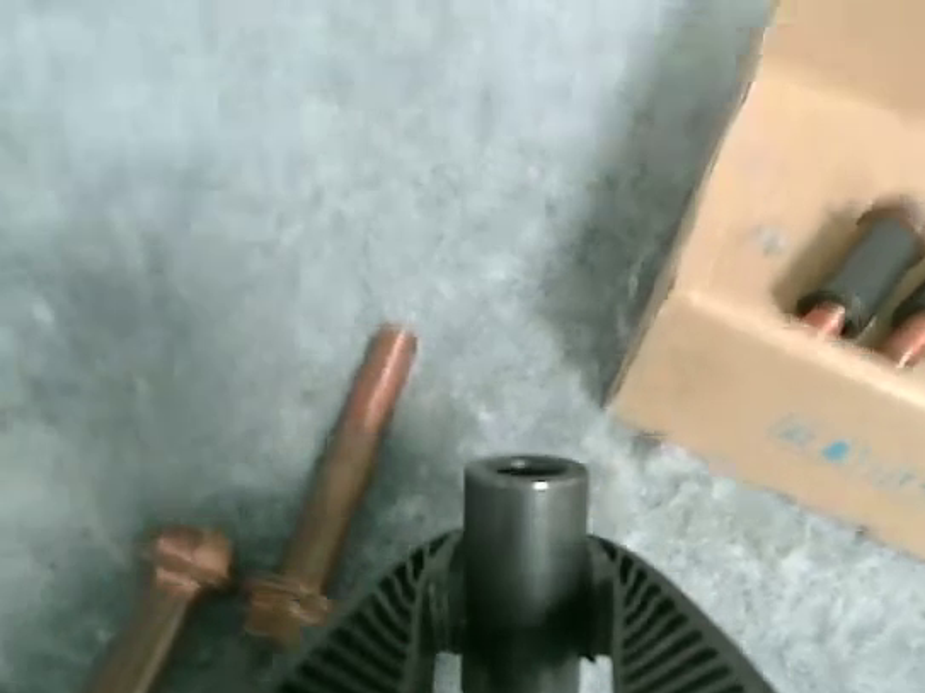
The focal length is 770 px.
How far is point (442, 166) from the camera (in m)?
0.205
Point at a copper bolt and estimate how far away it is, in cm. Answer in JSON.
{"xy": [290, 603], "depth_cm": 14.2}
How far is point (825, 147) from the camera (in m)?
0.232
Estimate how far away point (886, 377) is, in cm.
13.8
